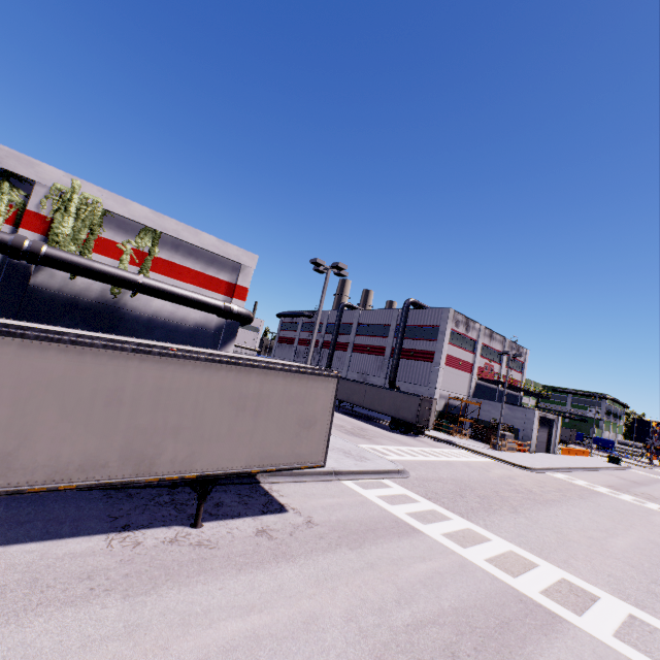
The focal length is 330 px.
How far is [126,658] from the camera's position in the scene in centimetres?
429

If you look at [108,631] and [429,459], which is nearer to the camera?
[108,631]

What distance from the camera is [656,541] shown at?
14758mm

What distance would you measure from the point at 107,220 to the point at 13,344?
15775 mm

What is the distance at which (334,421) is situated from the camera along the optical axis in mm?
30328

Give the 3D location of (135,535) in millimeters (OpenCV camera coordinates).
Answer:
(-4064, 4301, 6898)

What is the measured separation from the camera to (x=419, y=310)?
44.3 metres

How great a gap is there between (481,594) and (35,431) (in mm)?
9769

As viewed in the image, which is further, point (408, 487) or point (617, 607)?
point (408, 487)

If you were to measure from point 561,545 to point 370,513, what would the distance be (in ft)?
23.6

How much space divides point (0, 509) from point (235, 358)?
5523 mm

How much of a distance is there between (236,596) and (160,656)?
5.12 ft

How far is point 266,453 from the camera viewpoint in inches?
337

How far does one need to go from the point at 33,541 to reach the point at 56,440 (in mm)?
1963

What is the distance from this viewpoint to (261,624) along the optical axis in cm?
532

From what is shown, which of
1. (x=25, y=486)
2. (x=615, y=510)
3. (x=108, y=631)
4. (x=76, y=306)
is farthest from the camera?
(x=615, y=510)

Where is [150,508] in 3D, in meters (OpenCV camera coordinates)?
(-4.41, 4.38, 8.08)

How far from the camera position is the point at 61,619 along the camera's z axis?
464 cm

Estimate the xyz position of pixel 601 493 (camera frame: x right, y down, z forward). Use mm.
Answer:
(19557, 11764, 23750)

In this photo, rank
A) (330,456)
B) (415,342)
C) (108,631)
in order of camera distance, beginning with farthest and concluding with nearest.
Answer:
(415,342)
(330,456)
(108,631)

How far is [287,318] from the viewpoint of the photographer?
7075 centimetres

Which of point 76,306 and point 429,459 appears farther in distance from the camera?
point 429,459

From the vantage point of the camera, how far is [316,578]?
6.82 metres
